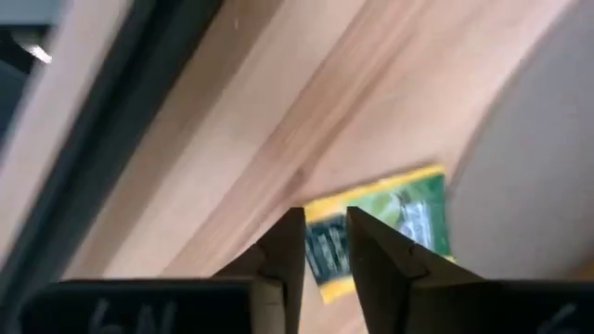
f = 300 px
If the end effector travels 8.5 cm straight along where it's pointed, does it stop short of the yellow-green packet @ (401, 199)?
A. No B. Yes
A.
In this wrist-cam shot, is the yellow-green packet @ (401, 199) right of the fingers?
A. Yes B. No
A.
